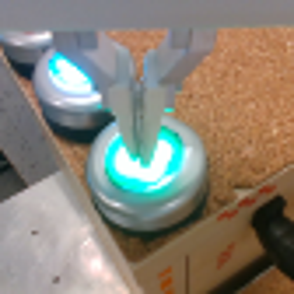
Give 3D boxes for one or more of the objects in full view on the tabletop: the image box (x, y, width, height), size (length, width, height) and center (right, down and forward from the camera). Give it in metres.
- silver round push light: [88, 116, 118, 115]; [0.064, 0.058, 0.039]; [0.001, 0.019, 0.209] m

